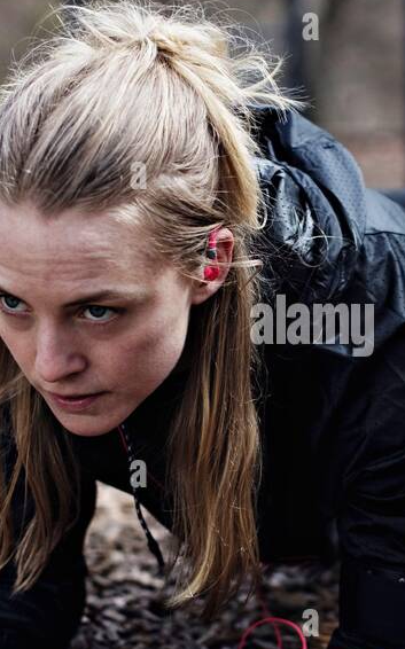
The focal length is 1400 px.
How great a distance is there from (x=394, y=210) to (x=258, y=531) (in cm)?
54

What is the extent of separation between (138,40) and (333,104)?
12498 mm

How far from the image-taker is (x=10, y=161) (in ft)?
5.61

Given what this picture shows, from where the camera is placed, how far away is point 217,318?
6.25 ft

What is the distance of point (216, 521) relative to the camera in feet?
6.53

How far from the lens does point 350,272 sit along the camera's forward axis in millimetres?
1941

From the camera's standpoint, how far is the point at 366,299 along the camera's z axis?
6.40ft

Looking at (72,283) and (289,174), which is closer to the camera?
(72,283)

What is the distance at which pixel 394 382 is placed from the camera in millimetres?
1938

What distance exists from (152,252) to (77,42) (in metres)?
0.34

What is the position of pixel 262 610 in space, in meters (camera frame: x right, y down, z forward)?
(0.11, 0.53, 2.58)

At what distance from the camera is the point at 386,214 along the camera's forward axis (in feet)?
6.88

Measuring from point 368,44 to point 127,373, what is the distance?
13.7 metres

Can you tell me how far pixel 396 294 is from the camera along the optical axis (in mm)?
1966

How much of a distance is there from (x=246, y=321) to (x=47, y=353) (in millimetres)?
313

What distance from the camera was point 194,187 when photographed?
1.78 metres

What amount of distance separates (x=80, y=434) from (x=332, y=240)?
1.44ft

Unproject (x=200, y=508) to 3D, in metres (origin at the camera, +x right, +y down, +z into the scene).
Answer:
(0.00, 0.26, 2.00)

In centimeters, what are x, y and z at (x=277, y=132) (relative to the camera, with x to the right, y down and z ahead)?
(11, -28, 206)
